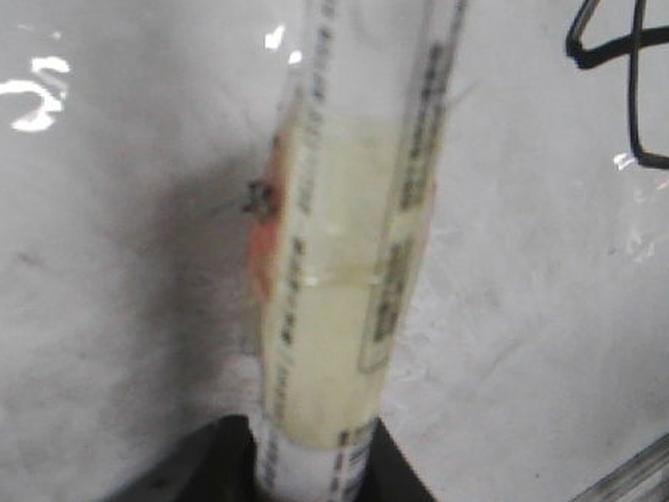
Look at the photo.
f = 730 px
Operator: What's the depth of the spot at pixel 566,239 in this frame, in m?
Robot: 0.169 meters, roughly.
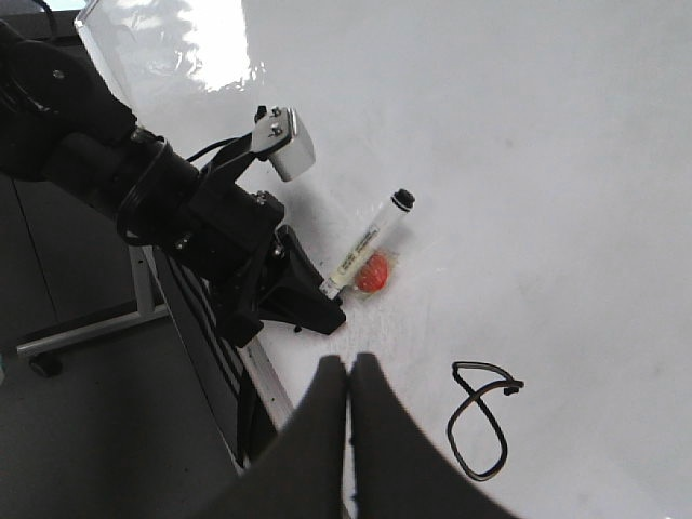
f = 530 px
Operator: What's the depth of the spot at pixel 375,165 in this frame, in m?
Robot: 0.415 meters, roughly.
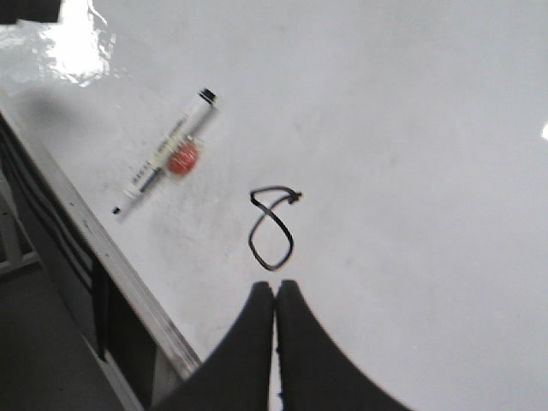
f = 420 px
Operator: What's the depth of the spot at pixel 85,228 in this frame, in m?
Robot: 0.397 meters, roughly.
